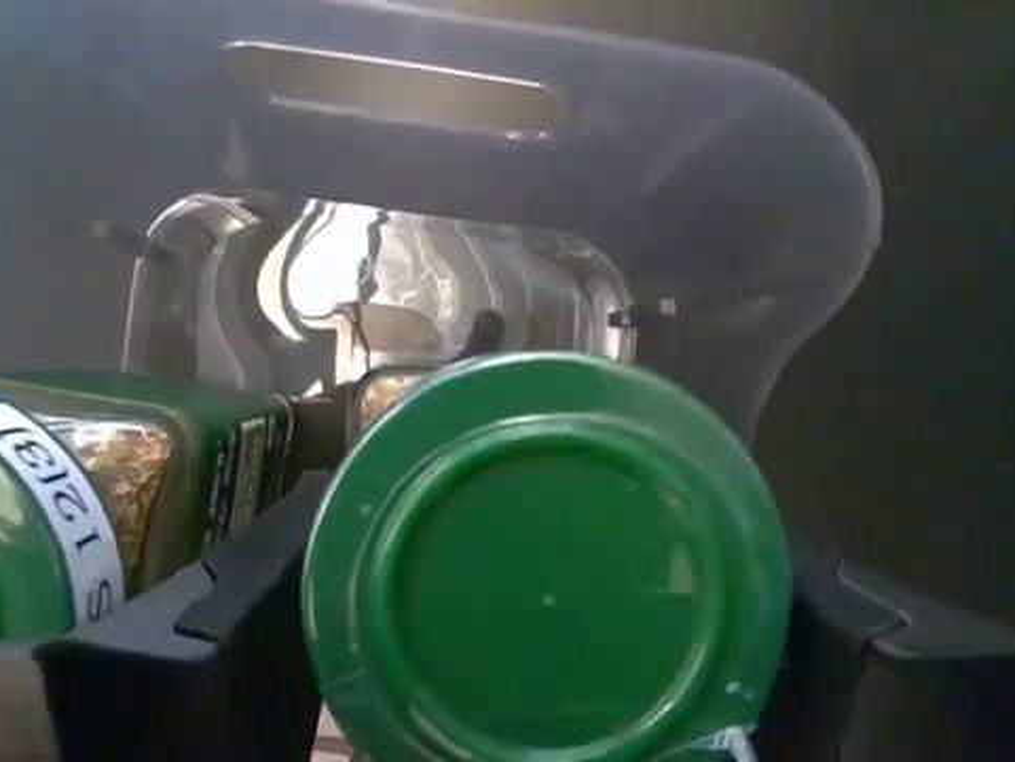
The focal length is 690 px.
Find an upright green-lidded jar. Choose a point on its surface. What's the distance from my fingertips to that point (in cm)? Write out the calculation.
Where the fingertips would meet: pixel (490, 508), depth ~ 11.0 cm
Upright green-lidded jar: pixel (548, 555), depth ~ 6.2 cm
Ahead = object depth - fingertip depth = 6.2 - 11.0 = -4.8 cm
Right of the fingertips ~ 0.1 cm
Down from the fingertips ~ -0.4 cm
Straight-line distance = sqrt(ahead**2 + right**2 + down**2) = sqrt((-4.8)**2 + 0.1**2 + (-0.4)**2) = 4.8 cm
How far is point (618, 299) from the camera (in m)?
0.171
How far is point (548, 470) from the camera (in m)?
0.062
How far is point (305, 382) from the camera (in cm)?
17.0
